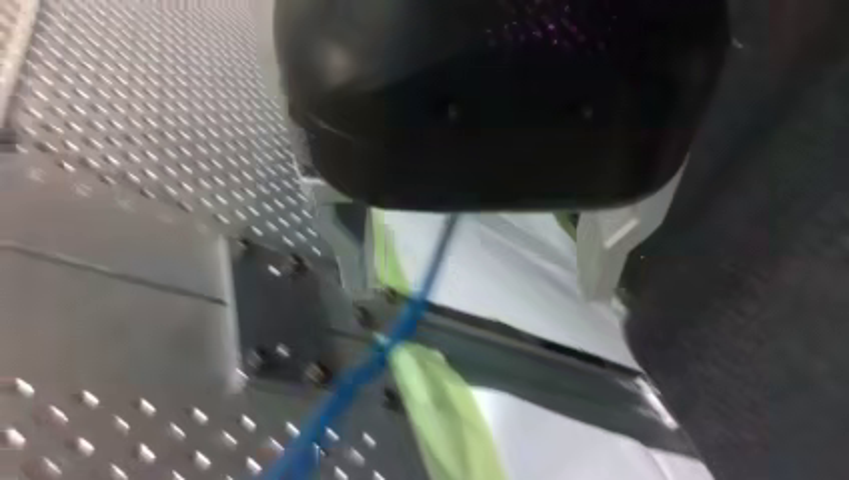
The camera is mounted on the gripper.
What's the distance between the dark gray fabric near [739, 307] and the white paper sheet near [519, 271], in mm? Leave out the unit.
205

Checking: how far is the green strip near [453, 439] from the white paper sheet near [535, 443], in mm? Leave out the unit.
75

